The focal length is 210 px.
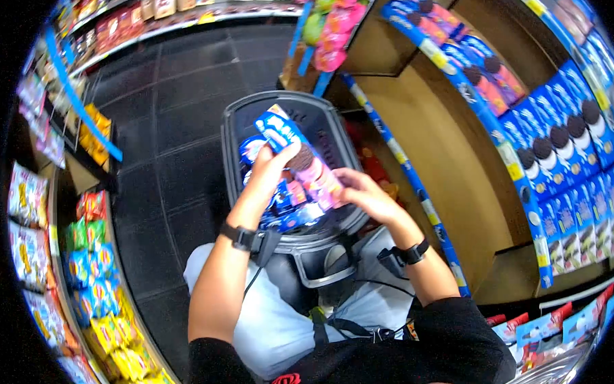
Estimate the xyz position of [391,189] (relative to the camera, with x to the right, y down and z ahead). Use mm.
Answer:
(322, -7, 750)

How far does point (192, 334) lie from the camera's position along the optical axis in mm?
244

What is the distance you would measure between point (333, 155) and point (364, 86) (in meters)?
0.336

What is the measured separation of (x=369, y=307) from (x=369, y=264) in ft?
0.377

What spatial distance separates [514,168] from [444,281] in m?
0.281

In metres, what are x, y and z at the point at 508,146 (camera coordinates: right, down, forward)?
(0.410, -0.086, 0.268)

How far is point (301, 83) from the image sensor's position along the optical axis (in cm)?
89.2

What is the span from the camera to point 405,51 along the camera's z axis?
67.3 centimetres

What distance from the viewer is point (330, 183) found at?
0.371 m

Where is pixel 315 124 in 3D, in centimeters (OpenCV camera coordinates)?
(2.8, -23.6, 70.6)

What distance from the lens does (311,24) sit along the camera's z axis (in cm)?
57.2

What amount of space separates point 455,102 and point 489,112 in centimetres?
36.1

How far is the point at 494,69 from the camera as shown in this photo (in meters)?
0.277

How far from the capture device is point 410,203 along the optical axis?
0.966 meters

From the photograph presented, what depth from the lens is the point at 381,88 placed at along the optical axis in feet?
2.339

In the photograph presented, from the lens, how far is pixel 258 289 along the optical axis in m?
0.386

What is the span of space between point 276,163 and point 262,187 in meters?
0.045
